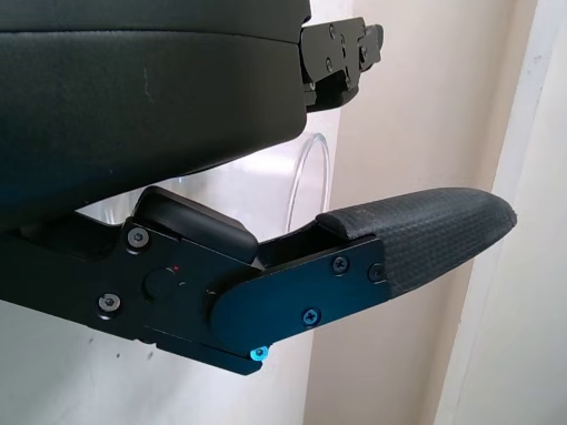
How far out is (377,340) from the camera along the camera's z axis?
2.574 feet

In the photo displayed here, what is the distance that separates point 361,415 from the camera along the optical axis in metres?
0.84

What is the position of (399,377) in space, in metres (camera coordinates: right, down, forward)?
(0.212, 0.303, 0.795)

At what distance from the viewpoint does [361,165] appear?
27.94 inches

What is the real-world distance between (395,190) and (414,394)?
0.39 metres

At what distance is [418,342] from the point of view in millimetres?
769

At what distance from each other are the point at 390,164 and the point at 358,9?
236 millimetres

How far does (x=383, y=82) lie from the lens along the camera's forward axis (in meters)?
0.67

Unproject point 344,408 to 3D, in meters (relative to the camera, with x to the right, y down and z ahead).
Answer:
(0.117, 0.382, 0.838)

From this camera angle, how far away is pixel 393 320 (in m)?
0.77

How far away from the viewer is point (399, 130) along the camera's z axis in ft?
2.25

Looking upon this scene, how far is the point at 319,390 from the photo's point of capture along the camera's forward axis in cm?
83.6

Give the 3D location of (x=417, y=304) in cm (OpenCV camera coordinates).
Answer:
(22.9, 15.8, 75.1)

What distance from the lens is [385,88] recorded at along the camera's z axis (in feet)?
2.22
